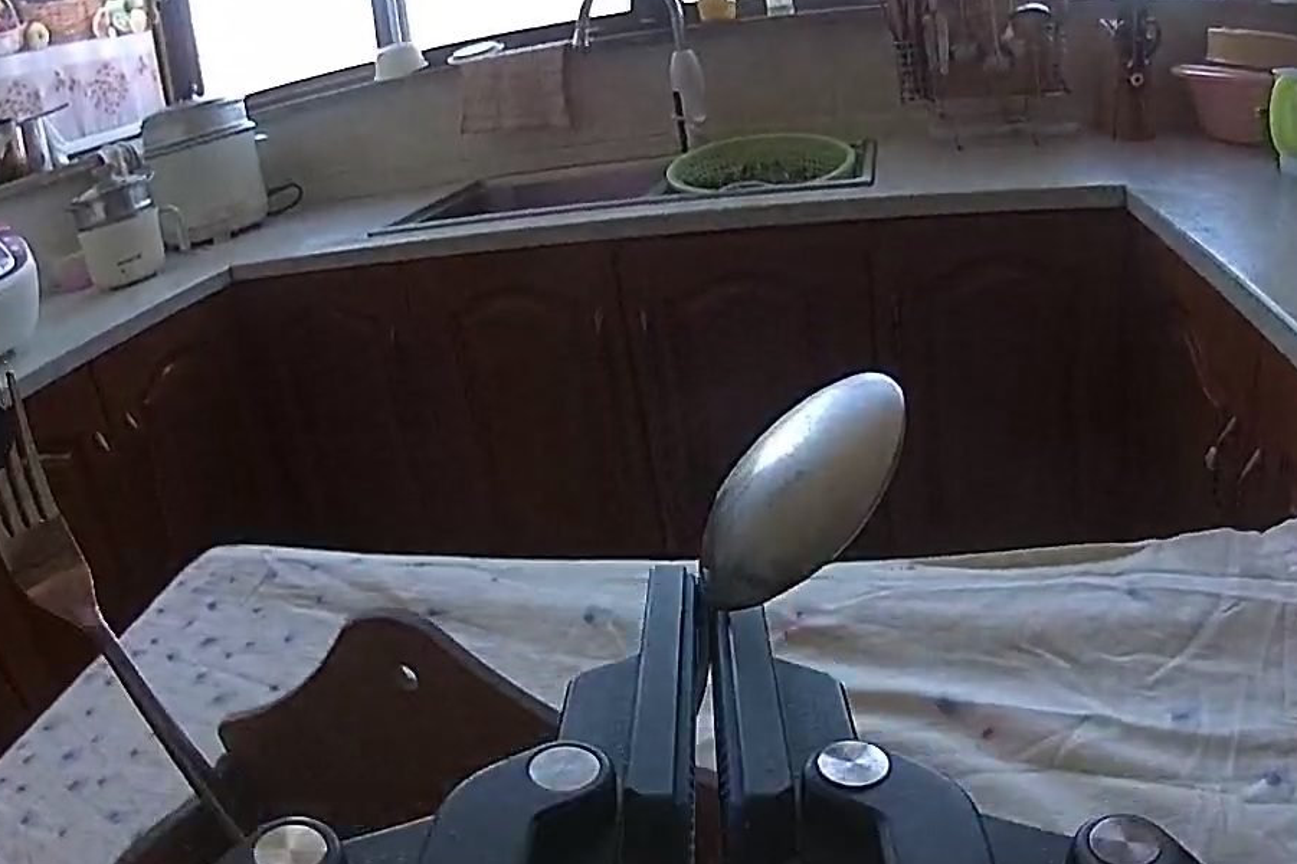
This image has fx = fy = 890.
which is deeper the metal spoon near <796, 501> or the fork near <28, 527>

the fork

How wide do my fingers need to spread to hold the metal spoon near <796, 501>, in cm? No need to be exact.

approximately 2 centimetres

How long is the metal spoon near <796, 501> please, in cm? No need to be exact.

approximately 4 centimetres

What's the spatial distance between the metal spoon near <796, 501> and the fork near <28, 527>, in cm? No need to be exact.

approximately 19 centimetres

